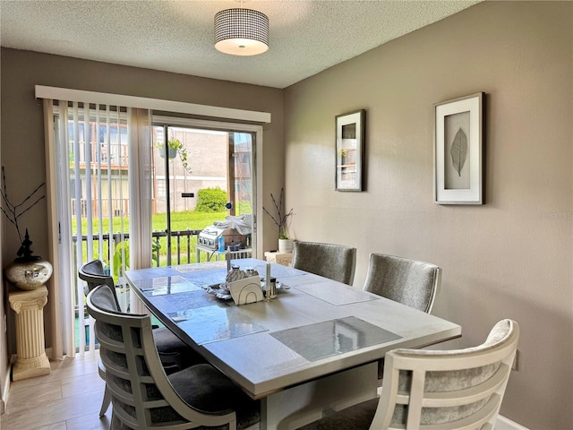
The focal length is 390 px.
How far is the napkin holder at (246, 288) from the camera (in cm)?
194.4
